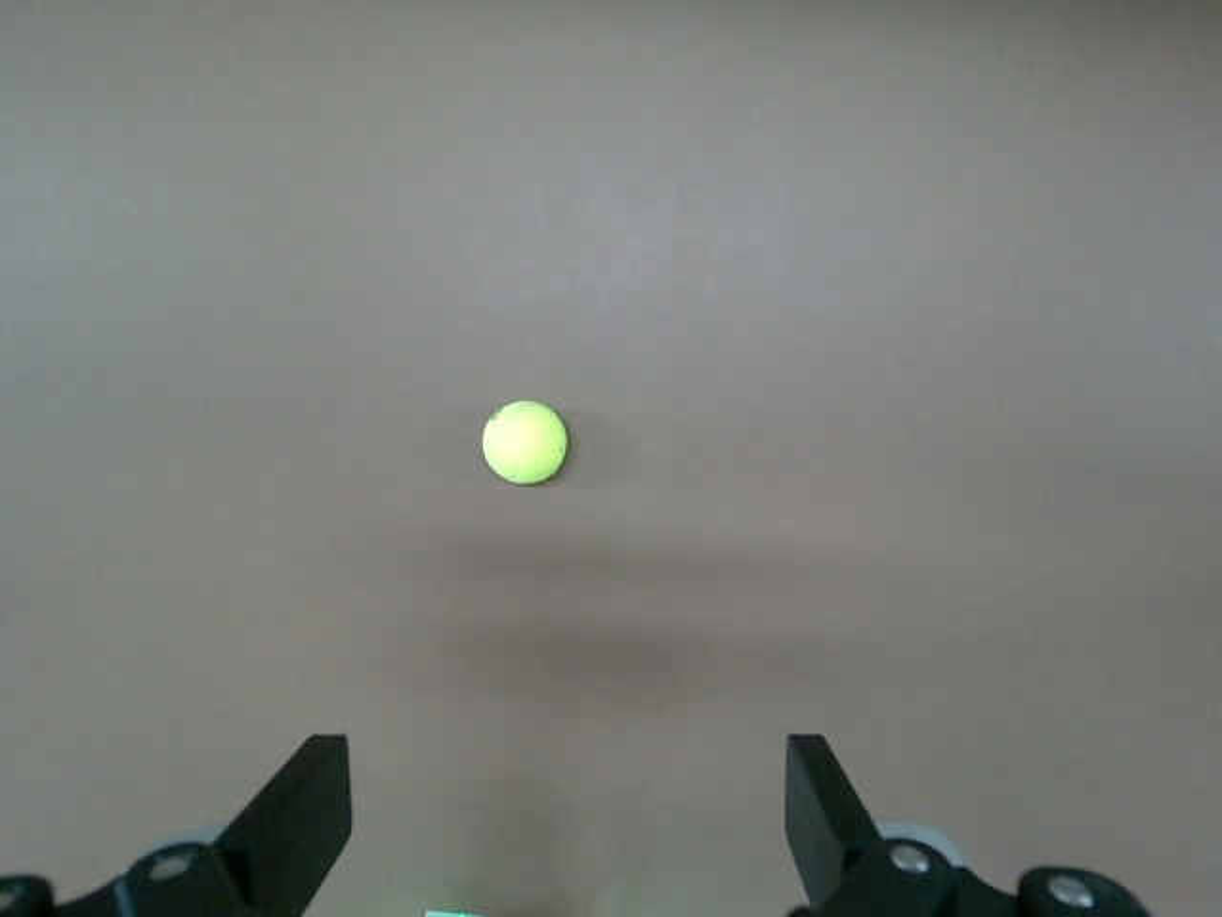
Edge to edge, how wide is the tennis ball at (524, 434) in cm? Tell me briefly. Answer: Looks like 6.4 cm.
